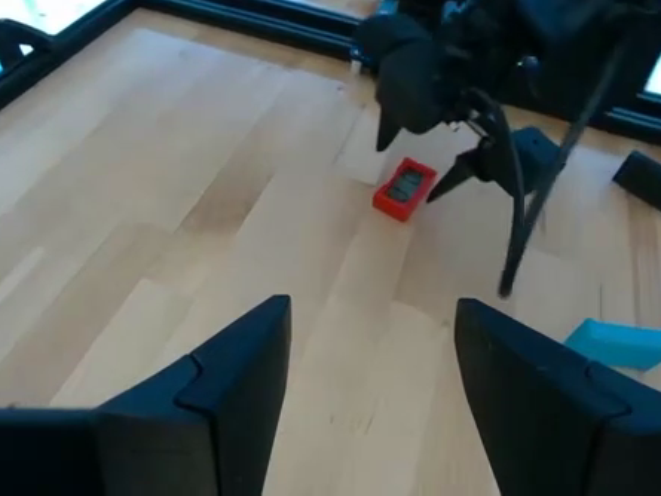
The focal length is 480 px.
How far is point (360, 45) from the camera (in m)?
0.388
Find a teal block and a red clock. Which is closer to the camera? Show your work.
Teal block: pixel (624, 346), depth ≈ 33.6 cm
Red clock: pixel (403, 192), depth ≈ 43.7 cm
Depths: 33.6 < 43.7
Answer: teal block
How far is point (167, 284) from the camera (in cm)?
37.0
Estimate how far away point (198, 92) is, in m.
0.525
